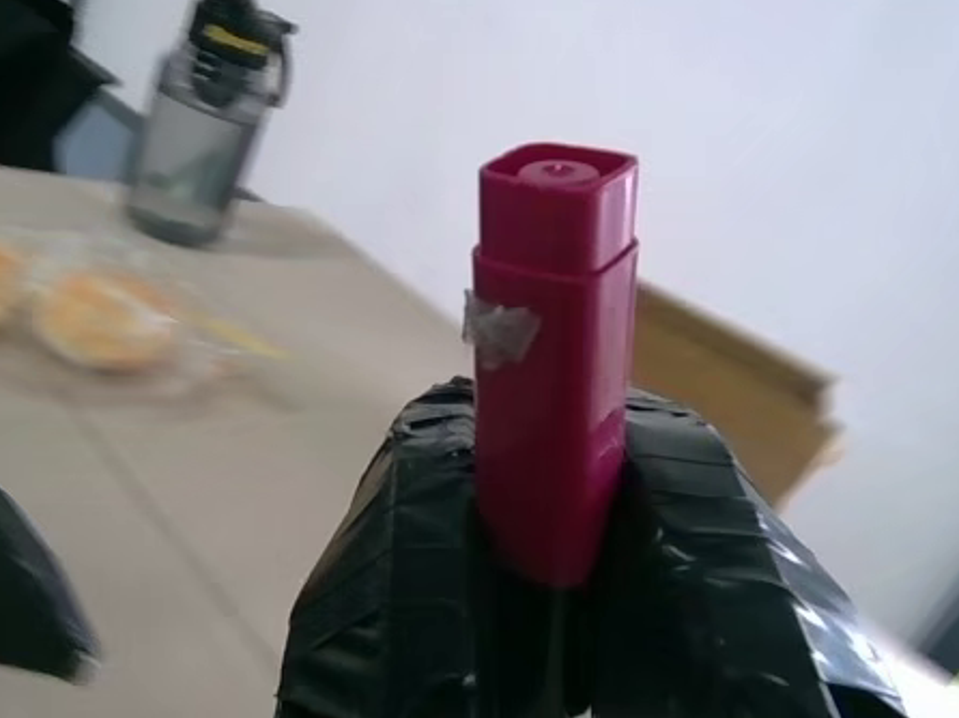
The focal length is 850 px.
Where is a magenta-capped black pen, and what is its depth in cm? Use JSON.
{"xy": [555, 364], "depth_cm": 6.0}
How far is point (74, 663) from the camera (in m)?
0.14
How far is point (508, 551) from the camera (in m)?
0.07
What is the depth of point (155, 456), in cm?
40.3
